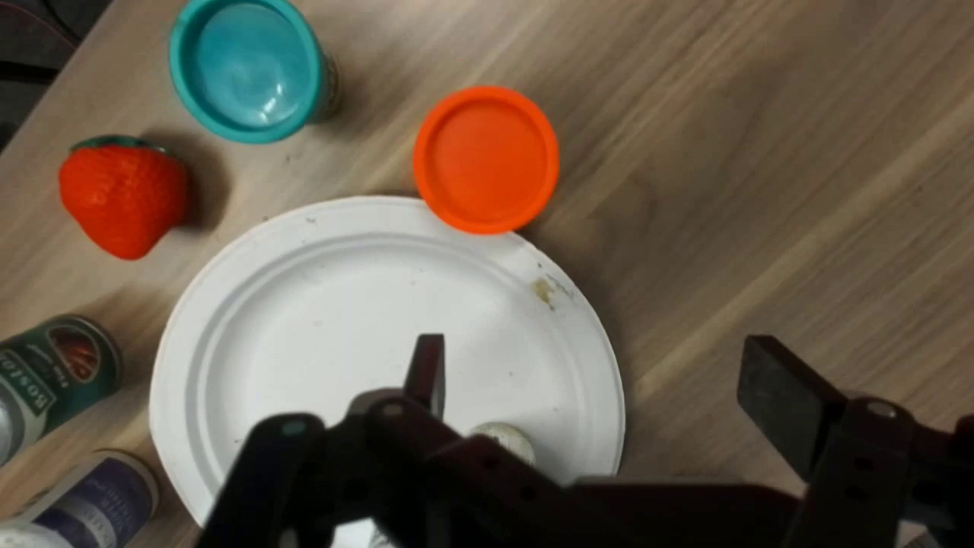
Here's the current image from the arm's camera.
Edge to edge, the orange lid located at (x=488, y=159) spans 5.0 cm.
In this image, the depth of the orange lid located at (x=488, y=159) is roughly 19.5 cm.
